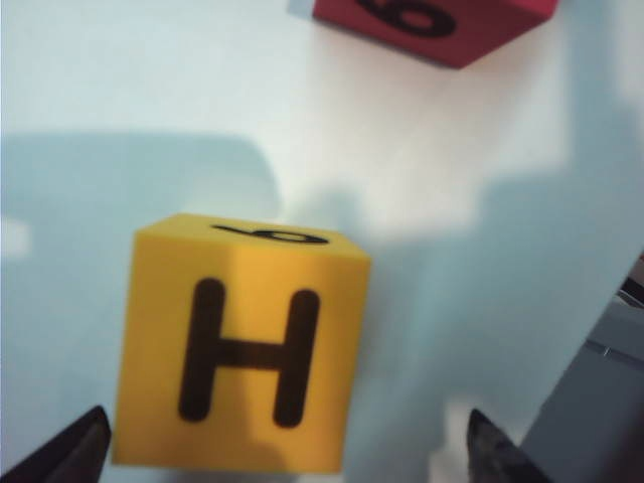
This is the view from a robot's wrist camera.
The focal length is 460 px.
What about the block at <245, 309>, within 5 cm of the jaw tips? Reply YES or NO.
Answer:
YES.
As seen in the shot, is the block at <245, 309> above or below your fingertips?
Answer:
Above.
